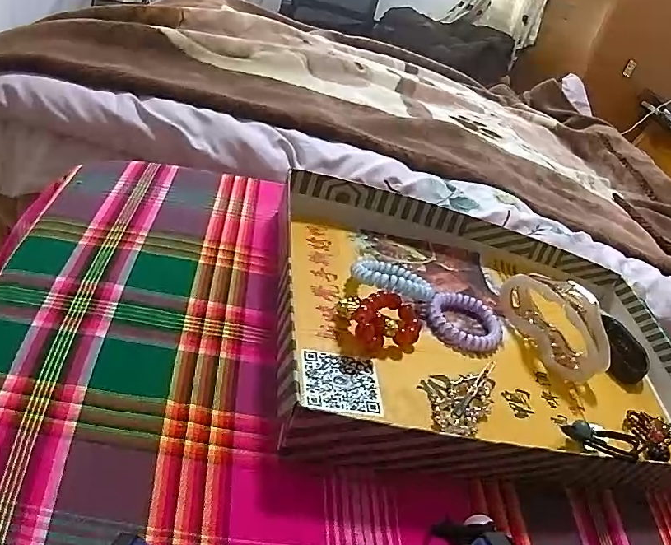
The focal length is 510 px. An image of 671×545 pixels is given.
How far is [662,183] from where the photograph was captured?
1.394 metres

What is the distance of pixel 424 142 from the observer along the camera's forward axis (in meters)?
0.869

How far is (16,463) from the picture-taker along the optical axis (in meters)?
0.158

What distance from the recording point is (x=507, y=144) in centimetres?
119.0

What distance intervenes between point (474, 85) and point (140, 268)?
6.564 ft

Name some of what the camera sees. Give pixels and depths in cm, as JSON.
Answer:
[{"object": "bed", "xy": [319, 90], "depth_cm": 94.0}]

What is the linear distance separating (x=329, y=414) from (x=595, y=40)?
235.5 cm

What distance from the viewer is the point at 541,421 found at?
0.271 meters

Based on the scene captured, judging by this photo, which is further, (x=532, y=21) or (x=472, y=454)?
(x=532, y=21)

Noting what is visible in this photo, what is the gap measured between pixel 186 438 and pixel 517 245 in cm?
32.9

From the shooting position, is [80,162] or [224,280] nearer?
[224,280]

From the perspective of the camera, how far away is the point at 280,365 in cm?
23.2

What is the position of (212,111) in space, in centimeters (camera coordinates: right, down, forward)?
(-16.3, -22.9, 66.4)

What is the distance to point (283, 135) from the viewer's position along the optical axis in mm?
681

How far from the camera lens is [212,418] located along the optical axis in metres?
0.208

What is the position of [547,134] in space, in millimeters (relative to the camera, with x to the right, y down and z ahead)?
(714, -509, 1601)

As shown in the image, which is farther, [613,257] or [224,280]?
[613,257]

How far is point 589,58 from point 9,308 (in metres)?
2.355
